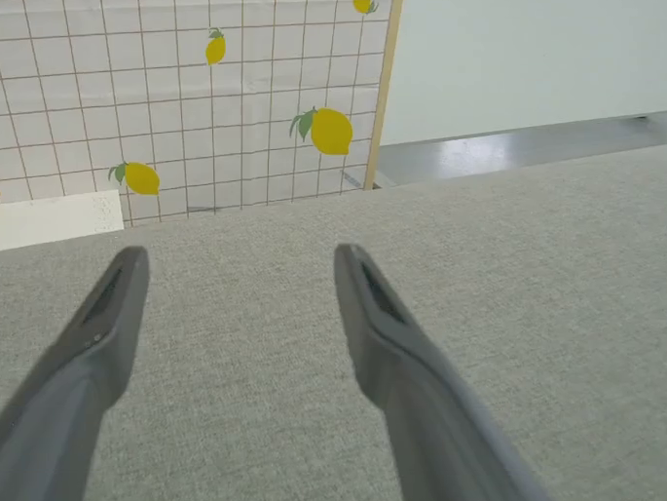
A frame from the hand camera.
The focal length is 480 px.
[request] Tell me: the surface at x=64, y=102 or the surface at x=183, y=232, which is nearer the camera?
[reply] The surface at x=183, y=232
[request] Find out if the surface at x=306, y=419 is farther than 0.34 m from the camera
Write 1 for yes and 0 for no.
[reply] 0
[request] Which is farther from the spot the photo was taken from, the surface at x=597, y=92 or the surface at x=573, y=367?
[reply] The surface at x=597, y=92
